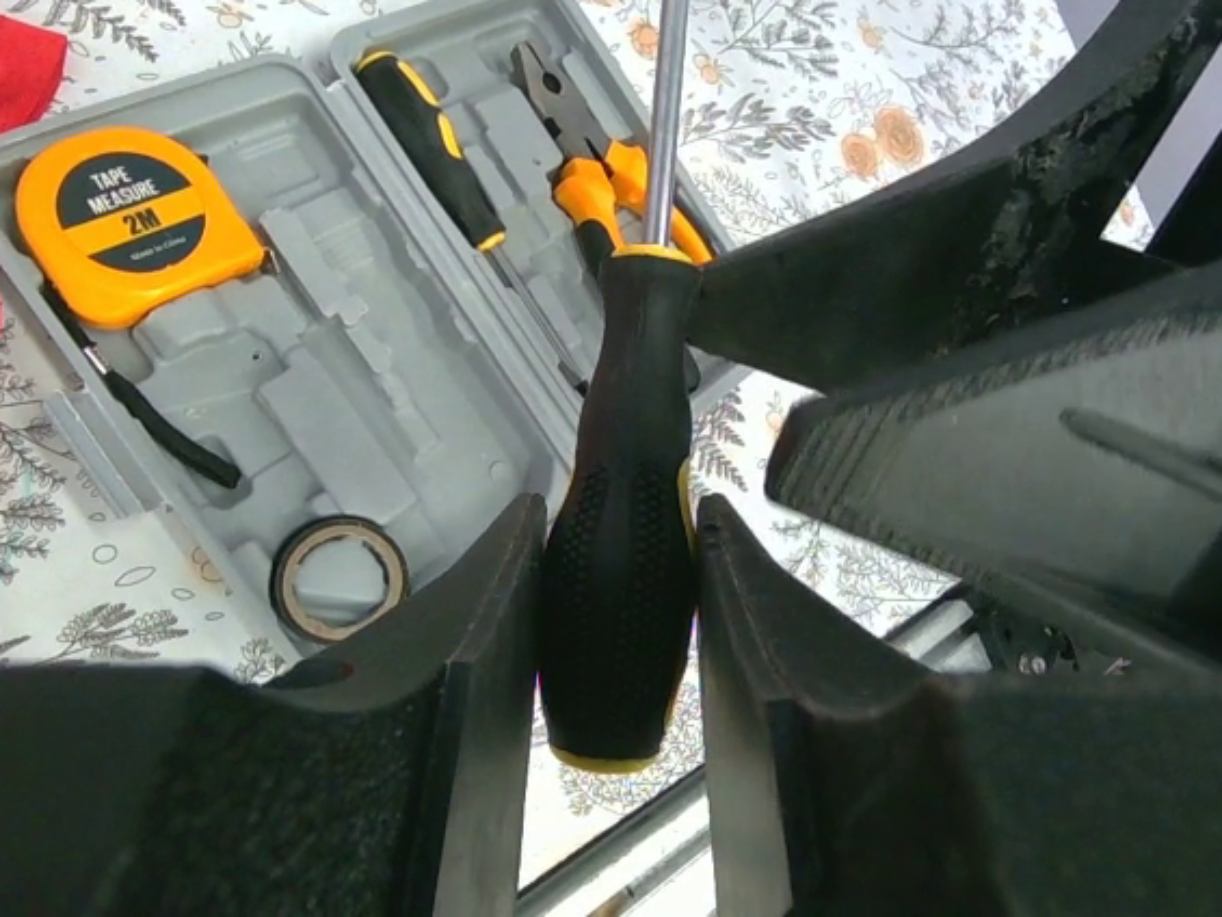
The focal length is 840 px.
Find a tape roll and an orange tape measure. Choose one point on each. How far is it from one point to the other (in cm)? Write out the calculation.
Tape roll: pixel (334, 528), depth ~ 27.7 cm
Orange tape measure: pixel (130, 226), depth ~ 26.0 cm
Difference in the image plane ~ 11.3 cm
Depth difference = 27.7 - 26.0 = 1.7 cm
Distance = sqrt(difference in the image plane**2 + depth difference**2) = sqrt(11.3**2 + 1.7**2) = 11.4 cm
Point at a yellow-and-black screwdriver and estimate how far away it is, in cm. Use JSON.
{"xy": [617, 582], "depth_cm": 12.4}
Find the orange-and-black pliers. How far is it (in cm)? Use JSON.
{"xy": [602, 180], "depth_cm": 35.3}
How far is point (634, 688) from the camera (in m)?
0.12
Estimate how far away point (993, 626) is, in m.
0.43
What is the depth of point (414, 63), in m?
0.34
